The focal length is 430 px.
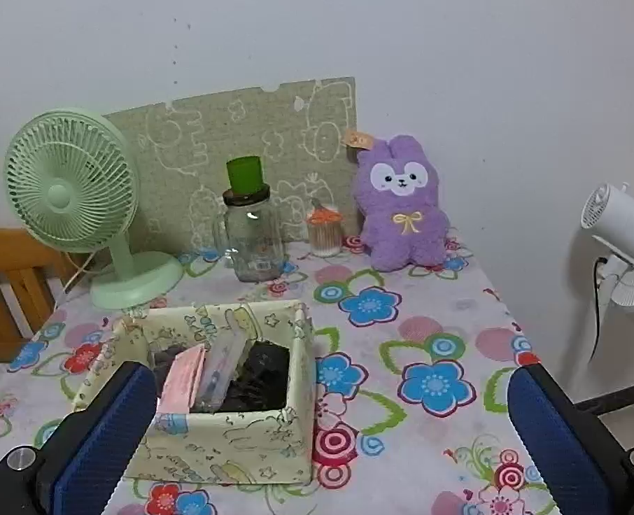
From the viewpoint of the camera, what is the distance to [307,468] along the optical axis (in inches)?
12.64

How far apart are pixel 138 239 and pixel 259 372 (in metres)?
0.54

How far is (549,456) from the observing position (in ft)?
0.27

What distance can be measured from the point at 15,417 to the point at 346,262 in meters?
0.54

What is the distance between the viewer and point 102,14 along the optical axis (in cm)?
59.7

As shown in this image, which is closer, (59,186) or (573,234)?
(59,186)

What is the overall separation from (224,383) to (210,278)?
36.5cm

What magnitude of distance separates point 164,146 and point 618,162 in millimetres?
903

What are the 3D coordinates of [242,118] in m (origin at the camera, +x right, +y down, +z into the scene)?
(-0.128, -0.234, 0.698)

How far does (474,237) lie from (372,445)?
54.5cm

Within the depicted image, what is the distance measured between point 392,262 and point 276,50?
389 millimetres

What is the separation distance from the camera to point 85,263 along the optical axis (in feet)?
2.56

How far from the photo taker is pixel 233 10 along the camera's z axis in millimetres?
613

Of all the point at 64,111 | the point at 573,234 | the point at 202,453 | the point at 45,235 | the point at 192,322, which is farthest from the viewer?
the point at 573,234

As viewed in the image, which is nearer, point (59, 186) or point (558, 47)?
point (59, 186)

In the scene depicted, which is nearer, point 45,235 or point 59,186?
point 59,186

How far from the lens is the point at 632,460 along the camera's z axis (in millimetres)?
61

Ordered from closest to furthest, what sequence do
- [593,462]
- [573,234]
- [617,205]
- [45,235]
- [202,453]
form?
[593,462] < [202,453] < [45,235] < [617,205] < [573,234]

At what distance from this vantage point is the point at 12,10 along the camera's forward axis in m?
0.57

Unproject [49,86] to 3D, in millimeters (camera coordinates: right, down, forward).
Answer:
(-505, -314, 647)

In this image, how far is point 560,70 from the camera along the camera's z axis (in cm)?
65.1

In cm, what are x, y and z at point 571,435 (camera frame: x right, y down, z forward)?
(5.3, 3.8, 7.4)

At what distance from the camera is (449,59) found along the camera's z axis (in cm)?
65.3
